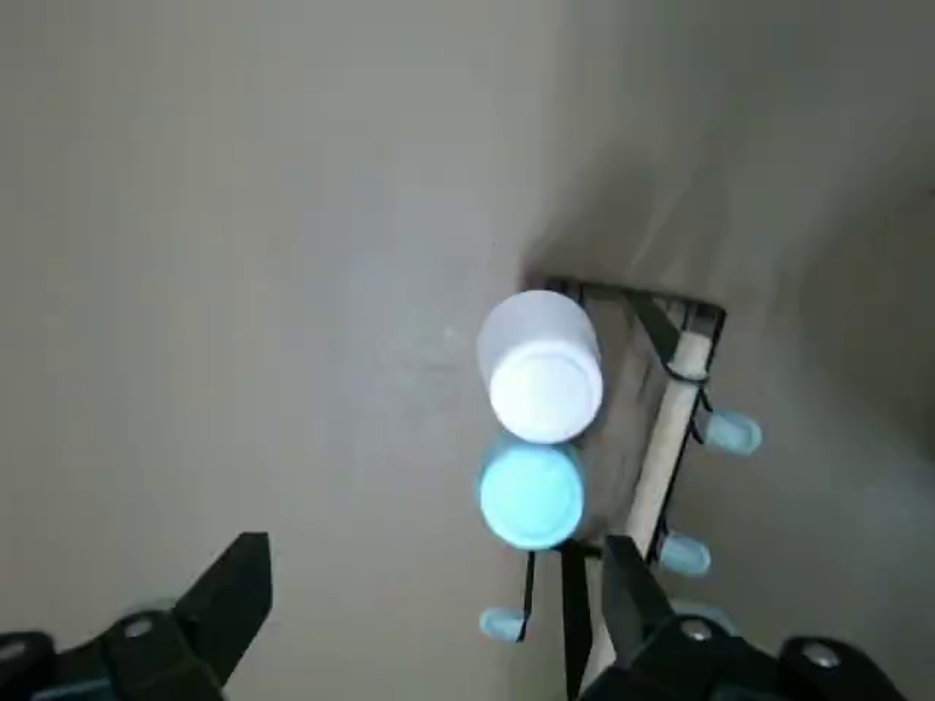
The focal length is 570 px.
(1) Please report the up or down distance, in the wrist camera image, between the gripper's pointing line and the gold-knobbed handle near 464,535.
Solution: I can't find the gold-knobbed handle in this picture.
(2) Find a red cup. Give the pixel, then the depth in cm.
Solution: I can't see the red cup here.
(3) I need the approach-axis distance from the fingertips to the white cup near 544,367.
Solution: 12.7 centimetres
